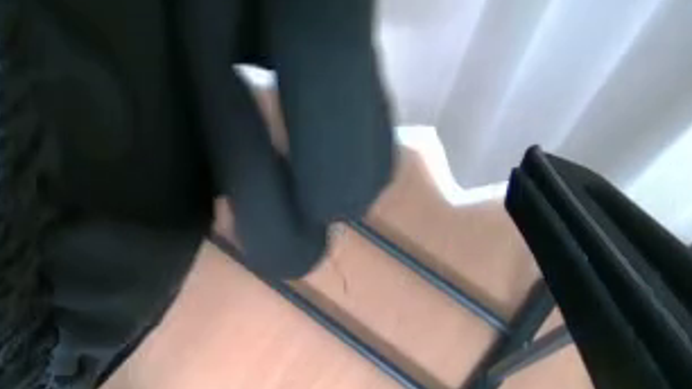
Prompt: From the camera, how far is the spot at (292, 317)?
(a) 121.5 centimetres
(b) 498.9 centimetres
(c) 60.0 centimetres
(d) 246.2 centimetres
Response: (a)

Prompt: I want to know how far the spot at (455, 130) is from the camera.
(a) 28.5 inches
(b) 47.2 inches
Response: (b)

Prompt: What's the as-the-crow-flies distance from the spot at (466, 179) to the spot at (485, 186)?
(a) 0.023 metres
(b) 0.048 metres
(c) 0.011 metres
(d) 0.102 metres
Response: (b)

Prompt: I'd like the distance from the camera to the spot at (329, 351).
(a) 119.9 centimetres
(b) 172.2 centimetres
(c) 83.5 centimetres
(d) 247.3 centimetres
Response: (a)

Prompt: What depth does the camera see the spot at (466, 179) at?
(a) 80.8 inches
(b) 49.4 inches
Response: (b)

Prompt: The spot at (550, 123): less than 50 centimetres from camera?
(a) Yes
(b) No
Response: (b)

